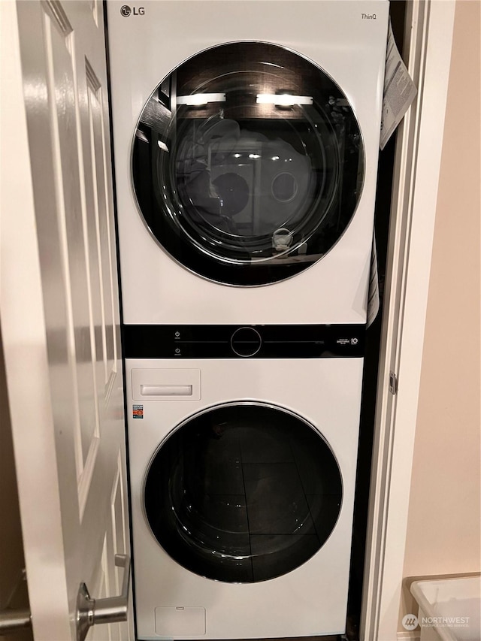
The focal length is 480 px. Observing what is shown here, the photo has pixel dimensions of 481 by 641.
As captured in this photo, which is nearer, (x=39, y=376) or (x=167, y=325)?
(x=39, y=376)

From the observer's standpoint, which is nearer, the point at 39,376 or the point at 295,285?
the point at 39,376

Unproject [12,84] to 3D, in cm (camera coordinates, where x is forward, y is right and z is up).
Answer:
(41, -20, 20)

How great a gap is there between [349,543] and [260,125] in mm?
1170

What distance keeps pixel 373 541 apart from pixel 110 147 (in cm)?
127

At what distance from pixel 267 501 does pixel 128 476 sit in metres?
0.40

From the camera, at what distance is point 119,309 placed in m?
1.22

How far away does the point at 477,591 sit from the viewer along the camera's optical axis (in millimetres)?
1384

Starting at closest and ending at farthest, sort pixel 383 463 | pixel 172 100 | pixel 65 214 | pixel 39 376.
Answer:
pixel 39 376 → pixel 65 214 → pixel 172 100 → pixel 383 463

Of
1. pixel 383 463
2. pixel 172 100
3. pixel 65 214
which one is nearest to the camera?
pixel 65 214

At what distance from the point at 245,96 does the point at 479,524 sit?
133 cm

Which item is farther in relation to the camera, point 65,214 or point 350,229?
point 350,229

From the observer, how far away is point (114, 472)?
99cm

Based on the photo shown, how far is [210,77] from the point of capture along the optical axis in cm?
110

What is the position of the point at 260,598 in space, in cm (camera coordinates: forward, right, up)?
(141, 6, -82)

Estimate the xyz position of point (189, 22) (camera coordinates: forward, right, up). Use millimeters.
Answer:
(1073, -114, 669)

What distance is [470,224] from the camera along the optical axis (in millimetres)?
1187

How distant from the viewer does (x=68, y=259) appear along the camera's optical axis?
591mm

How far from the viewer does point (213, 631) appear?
1439 millimetres

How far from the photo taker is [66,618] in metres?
0.54

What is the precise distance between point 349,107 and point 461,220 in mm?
389

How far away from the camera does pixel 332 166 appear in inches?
45.8

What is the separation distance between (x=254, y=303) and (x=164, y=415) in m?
0.39
